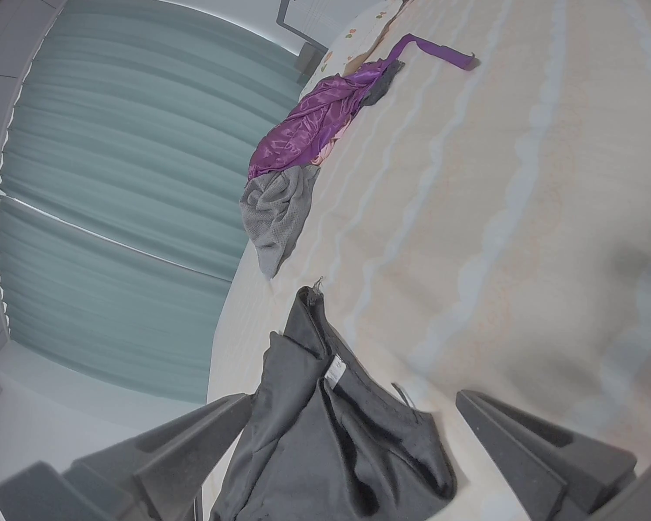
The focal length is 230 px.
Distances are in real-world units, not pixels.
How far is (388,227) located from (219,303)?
1.894 m

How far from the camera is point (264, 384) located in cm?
28.4

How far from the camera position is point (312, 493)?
11.8 cm

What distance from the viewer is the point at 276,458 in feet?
0.608

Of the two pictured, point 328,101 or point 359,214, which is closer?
point 359,214

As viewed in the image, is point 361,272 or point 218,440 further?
point 361,272

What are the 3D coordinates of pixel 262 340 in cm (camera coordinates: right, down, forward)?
(-11.6, 14.1, 38.6)

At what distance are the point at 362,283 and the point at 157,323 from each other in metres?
2.170

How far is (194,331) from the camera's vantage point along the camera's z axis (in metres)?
1.808

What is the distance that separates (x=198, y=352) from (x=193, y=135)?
1.798m

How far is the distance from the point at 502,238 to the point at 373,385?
0.118 metres

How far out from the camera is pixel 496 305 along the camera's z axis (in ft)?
0.284

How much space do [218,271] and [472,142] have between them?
1835 millimetres

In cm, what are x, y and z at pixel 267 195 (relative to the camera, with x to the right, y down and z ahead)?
(-10.8, -12.0, 41.3)

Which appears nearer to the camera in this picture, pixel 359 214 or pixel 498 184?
pixel 498 184

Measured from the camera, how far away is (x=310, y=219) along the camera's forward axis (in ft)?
1.246

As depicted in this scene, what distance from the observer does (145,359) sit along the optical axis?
1.725 meters

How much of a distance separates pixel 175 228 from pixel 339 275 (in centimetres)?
169.3

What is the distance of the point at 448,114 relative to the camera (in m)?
0.165

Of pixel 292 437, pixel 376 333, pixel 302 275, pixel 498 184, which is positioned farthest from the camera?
pixel 302 275

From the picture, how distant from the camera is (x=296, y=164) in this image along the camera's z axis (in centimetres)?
46.2

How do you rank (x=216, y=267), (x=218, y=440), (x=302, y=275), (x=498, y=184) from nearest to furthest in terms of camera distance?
(x=218, y=440) → (x=498, y=184) → (x=302, y=275) → (x=216, y=267)

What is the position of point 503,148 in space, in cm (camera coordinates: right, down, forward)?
(10.7, -7.3, 10.9)
